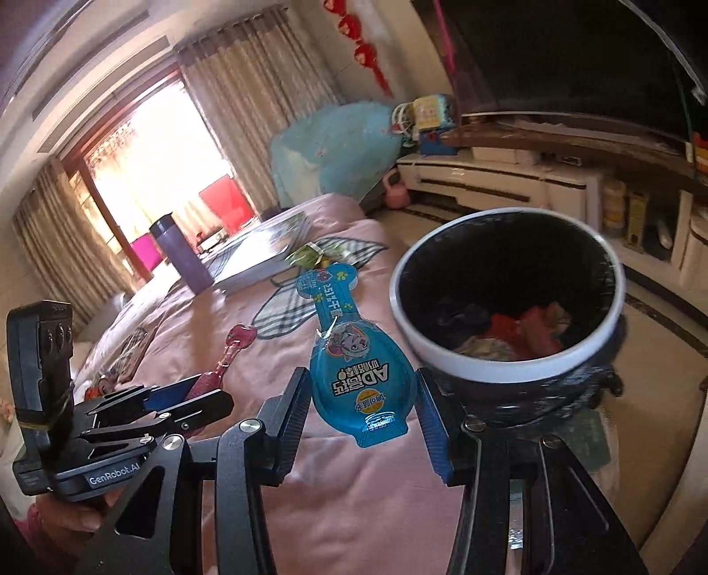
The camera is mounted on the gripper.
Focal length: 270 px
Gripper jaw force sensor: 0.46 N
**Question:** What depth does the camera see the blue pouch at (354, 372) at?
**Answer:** 0.11 m

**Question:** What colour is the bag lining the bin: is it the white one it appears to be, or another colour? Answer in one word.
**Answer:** Black

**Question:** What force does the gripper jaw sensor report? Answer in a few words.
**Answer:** 0.46 N

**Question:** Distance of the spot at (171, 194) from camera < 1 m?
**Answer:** No

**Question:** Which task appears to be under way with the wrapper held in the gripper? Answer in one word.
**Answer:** Tidying

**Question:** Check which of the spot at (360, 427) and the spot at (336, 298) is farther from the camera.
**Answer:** The spot at (336, 298)

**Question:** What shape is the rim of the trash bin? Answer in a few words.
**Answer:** Round, like a ring

